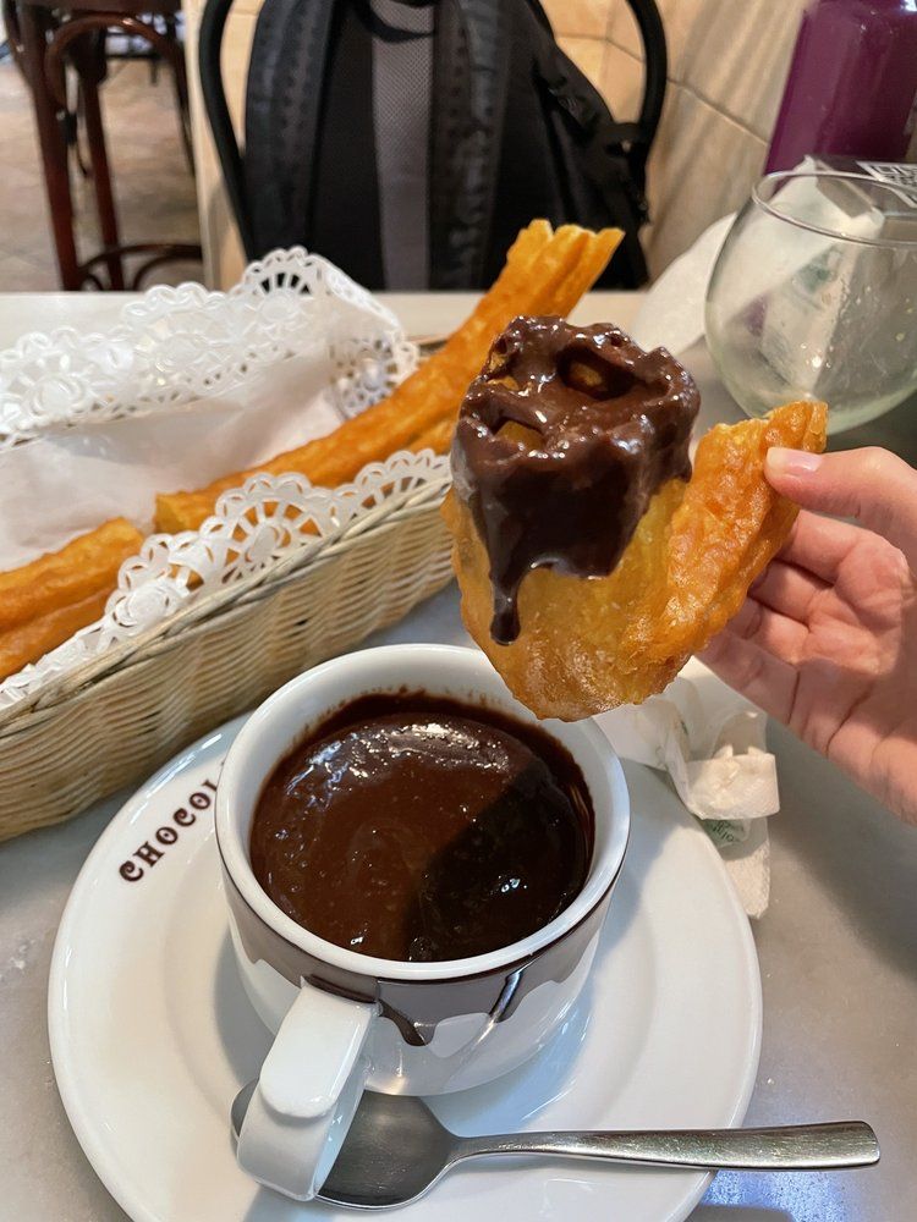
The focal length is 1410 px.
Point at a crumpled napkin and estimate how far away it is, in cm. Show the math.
Position in the image: (710, 768)
Opposite edges: (666, 689), (767, 907)
Size in the image = √((767 − 666)² + (907 − 689)²) = 240 px
Physical size ≈ 6.1 cm
Distance from the camera = focal length × physical size ÷ size in the image = 1410 × 6.1 ÷ 240 = 35.8 cm
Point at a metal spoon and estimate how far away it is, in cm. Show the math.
Position in the image: (428, 1151)
Opposite edges: (237, 1137), (878, 1146)
Size in the image = √((878 − 237)² + (1146 − 1137)²) = 641 px
Physical size ≈ 12.8 cm
Distance from the camera = focal length × physical size ÷ size in the image = 1410 × 12.8 ÷ 641 = 28.2 cm
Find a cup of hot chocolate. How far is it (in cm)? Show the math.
Position in the image: (407, 885)
Opposite edges: (305, 1198), (481, 655)
Size in the image = √((481 − 305)² + (1198 − 655)²) = 571 px
Physical size ≈ 12.3 cm
Distance from the camera = focal length × physical size ÷ size in the image = 1410 × 12.3 ÷ 571 = 30.4 cm
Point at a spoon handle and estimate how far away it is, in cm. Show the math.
Position in the image: (703, 1146)
Opposite edges: (461, 1146), (876, 1146)
Size in the image = 876 − 461 = 415 px
Physical size ≈ 8.3 cm
Distance from the camera = focal length × physical size ÷ size in the image = 1410 × 8.3 ÷ 415 = 28.2 cm
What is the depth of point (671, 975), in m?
0.32
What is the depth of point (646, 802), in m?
0.36
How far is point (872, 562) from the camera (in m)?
0.39
